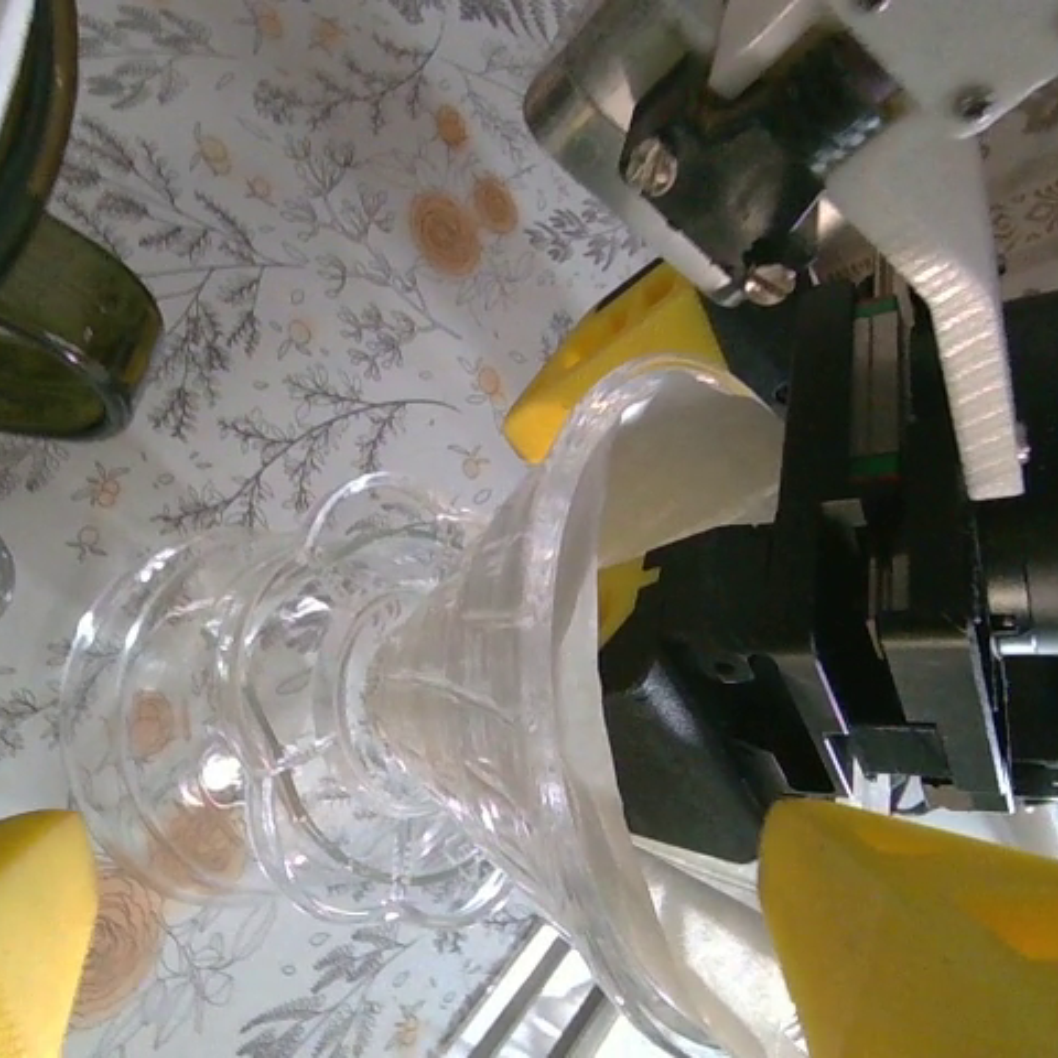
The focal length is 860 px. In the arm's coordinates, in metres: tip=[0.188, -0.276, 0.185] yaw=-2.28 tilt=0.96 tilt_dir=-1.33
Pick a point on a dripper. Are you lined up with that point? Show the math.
Dripper: at (338, 715)
Spot straight below the gripper: (5, 807)
Offset right in the image ≈ 0.103 m
Offset up in the image ≈ 0.026 m
Image right, in the arm's axes = (cos(yaw), sin(yaw)) = (cos(-2.28), sin(-2.28)) = (-0.651, -0.759)
Image up, in the arm's axes = (-sin(yaw), cos(yaw)) = (0.759, -0.651)
Move = offset right · image right + offset up · image up = 0.103 · (-0.651, -0.759) + 0.026 · (0.759, -0.651) = (-0.047, -0.095) m
New position = tip + move = (0.188, -0.276) + (-0.047, -0.095) = (0.141, -0.371) m
Length of the move = √((-0.047)² + (-0.095)²) = 0.106 m
Lined up (within 0.02 m)? 0.106 ≥ 0.02, so no
